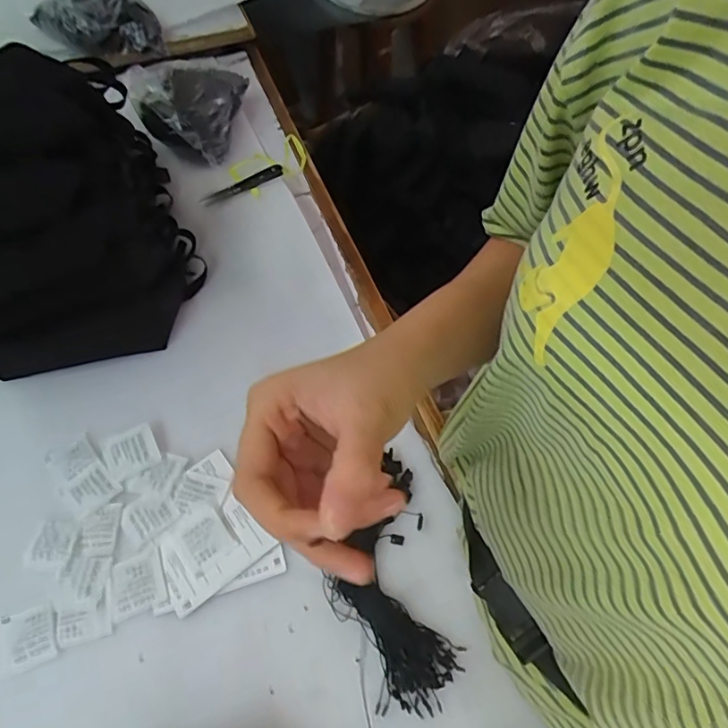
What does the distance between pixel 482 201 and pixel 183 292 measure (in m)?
0.653

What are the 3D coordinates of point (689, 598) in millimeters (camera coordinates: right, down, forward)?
(113, 82, 188)

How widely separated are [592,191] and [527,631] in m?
0.261

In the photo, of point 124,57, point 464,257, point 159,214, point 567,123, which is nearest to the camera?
point 567,123

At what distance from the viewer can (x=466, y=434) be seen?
1.117 feet

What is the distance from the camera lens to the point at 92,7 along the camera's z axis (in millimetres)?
663

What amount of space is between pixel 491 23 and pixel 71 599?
1.160 m

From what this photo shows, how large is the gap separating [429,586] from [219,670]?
0.517 feet

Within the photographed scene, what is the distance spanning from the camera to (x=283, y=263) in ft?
1.890

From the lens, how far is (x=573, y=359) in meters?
0.226

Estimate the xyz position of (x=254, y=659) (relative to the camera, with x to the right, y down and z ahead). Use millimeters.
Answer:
(-76, 205, 375)

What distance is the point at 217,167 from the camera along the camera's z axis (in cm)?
64.4

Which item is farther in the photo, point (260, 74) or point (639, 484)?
point (260, 74)

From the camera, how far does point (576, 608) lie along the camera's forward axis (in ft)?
0.839

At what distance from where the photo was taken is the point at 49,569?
0.406 m

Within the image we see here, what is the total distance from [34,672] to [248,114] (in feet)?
2.089

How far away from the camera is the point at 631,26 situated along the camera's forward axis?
0.221m

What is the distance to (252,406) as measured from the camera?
236 mm

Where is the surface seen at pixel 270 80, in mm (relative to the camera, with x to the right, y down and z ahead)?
(-139, -423, 803)

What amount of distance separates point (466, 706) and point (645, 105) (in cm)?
35.7

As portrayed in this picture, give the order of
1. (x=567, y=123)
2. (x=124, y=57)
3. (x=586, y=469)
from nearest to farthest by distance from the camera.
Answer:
(x=586, y=469)
(x=567, y=123)
(x=124, y=57)

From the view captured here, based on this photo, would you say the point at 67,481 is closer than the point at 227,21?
Yes

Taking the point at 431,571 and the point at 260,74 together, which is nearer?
the point at 431,571
